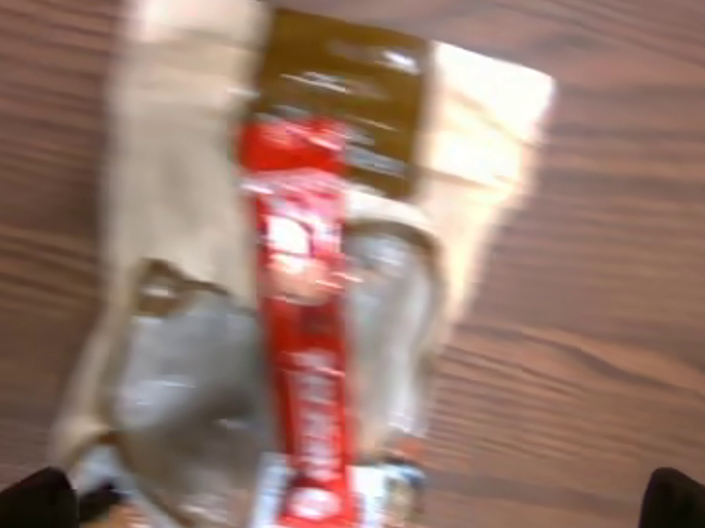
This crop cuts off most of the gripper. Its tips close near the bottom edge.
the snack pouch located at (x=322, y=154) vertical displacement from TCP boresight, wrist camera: up 25 mm
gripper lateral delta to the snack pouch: left 8 mm
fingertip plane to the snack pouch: 130 mm
